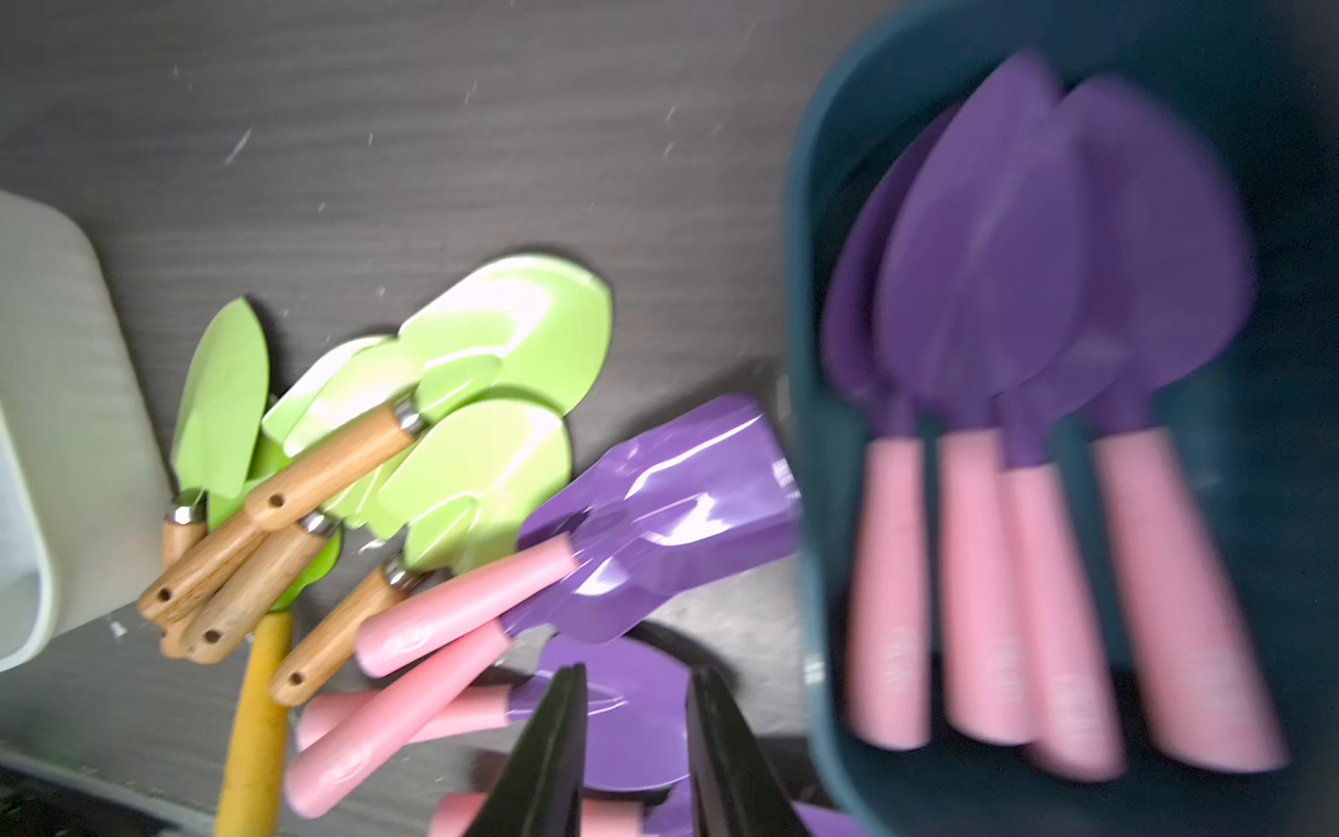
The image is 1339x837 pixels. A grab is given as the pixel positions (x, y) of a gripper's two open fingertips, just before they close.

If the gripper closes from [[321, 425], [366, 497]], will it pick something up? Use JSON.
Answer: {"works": true}

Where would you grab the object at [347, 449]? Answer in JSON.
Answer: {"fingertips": [[316, 421], [368, 503]]}

